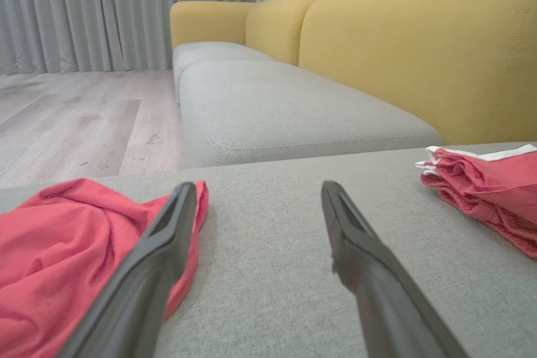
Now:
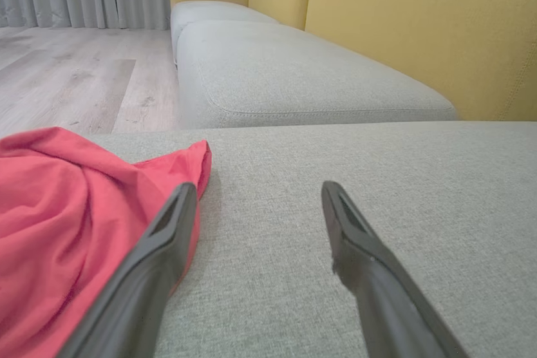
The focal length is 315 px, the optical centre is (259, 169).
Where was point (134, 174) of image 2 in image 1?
[145, 213]
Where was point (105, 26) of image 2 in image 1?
[111, 69]
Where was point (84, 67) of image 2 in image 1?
[92, 109]
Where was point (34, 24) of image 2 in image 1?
[44, 70]
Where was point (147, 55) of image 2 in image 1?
[151, 95]
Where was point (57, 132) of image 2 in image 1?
[83, 182]
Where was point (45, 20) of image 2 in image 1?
[54, 66]
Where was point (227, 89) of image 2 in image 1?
[225, 128]
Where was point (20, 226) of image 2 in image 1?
[60, 257]
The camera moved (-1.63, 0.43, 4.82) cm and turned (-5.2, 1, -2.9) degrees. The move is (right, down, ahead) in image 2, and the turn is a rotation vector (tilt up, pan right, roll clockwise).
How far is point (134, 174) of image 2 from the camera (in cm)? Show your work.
In image 1: (145, 213)
Lens distortion: small
Corrected for the turn = (145, 213) rotated by (5.2, -1, 2.9) degrees = (138, 178)
Parallax in x = 138 - 134 = 4 px, too small to triangulate
Depth ≈ 18.3 cm
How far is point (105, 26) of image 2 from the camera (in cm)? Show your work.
In image 1: (111, 69)
Lens distortion: small
Corrected for the turn = (111, 69) rotated by (5.2, -1, 2.9) degrees = (105, 28)
Parallax in y = 28 - 26 = 2 px, too small to triangulate
Depth ≈ 311.0 cm
